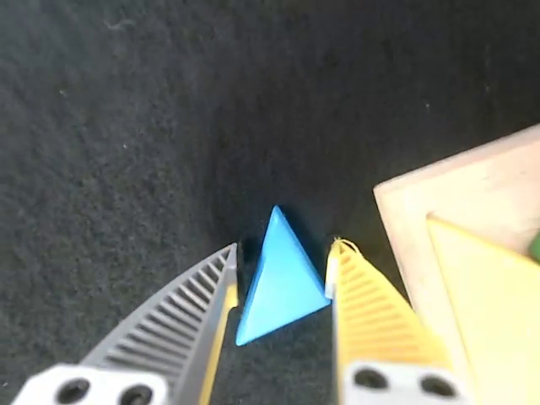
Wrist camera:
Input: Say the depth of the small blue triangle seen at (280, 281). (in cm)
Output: roughly 11 cm
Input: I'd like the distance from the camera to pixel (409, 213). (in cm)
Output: roughly 10 cm
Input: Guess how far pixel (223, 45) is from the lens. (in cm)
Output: roughly 10 cm
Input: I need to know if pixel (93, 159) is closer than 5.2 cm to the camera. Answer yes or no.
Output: no
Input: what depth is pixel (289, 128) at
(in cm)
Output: roughly 10 cm
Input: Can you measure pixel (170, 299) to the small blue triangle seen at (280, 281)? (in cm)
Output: roughly 3 cm
